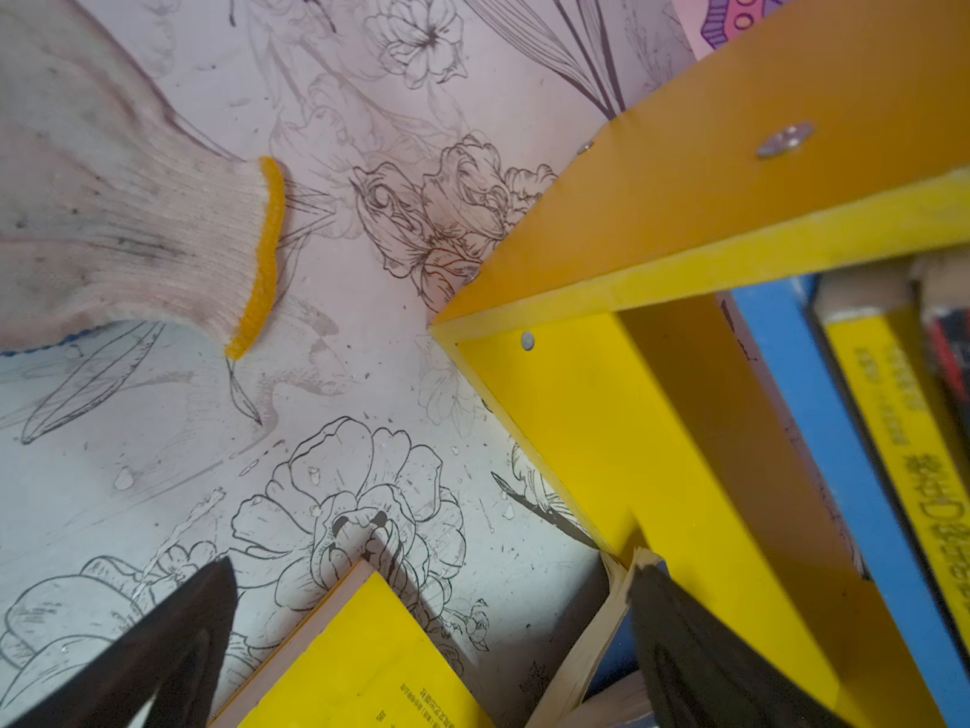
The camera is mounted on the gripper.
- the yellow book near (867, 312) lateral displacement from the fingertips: 3.2 in to the right
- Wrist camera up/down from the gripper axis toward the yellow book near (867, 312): Up
